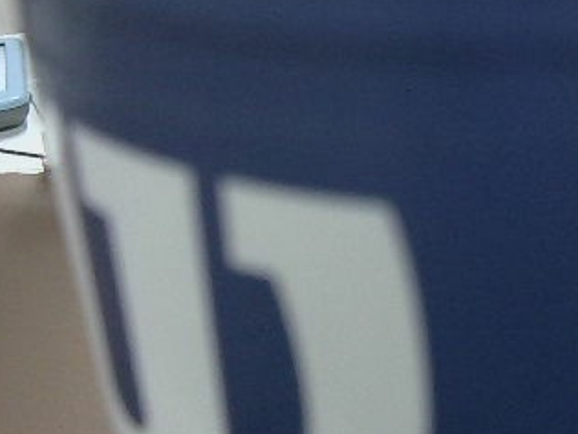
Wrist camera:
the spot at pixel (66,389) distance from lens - 35.6cm
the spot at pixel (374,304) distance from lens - 14.8cm
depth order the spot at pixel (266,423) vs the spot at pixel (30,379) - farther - the spot at pixel (30,379)
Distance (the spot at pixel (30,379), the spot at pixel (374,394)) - 24.8cm
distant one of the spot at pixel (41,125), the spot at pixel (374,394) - the spot at pixel (41,125)
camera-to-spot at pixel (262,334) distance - 16.0cm
